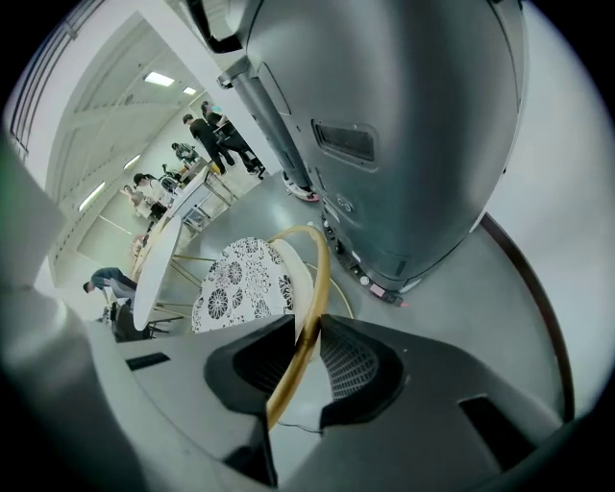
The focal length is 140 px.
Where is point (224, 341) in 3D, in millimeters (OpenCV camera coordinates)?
(-42, 48, 59)

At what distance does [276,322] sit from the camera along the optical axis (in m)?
0.088

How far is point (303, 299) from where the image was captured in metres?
0.320

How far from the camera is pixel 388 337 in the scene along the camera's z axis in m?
0.061

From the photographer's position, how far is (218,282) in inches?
17.93

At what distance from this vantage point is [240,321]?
391 mm

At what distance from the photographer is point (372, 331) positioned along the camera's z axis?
0.071 meters

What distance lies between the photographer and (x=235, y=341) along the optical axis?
61mm

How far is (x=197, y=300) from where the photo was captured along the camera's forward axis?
43.4 centimetres

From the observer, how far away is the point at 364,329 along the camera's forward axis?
2.92 inches
